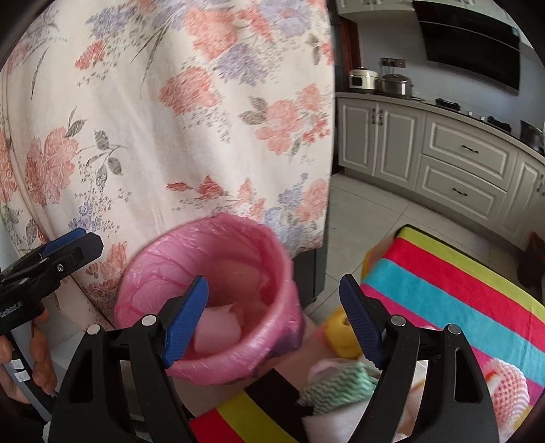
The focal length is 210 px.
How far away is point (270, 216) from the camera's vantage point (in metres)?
0.465

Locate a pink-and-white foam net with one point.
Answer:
(507, 385)

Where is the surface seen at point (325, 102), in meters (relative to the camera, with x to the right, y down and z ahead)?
(0.121, -0.284, 0.419)

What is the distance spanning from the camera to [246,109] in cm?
32.1

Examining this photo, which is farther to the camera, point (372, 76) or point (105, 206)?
point (372, 76)

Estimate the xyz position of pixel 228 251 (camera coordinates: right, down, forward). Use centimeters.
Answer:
(-7.9, 4.6, 35.8)

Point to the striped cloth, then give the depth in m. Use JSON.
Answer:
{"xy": [442, 283], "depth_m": 0.246}

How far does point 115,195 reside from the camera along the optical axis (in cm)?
24.6

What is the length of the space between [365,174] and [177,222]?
1.745 meters

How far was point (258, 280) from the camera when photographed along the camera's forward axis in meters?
0.372

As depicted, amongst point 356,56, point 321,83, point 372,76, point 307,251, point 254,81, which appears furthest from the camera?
point 356,56

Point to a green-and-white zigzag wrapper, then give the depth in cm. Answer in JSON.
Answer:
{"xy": [340, 385], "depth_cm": 14.2}

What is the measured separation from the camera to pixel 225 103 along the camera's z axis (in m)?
0.287

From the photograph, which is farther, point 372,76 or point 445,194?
point 372,76

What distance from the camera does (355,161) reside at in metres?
1.700

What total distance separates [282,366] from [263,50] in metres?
0.474

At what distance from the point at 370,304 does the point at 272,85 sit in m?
0.374

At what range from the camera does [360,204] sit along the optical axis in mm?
1517

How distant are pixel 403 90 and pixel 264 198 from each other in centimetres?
165.0

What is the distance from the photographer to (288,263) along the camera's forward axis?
238 millimetres
